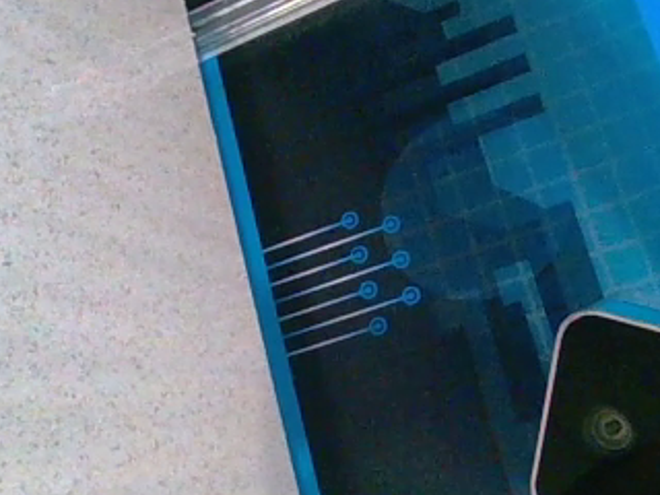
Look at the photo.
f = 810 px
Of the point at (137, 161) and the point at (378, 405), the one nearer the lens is the point at (137, 161).
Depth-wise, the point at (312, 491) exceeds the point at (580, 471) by 59.3 cm.
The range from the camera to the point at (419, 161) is 78.7 cm.
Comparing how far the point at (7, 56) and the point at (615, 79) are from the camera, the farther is the point at (615, 79).
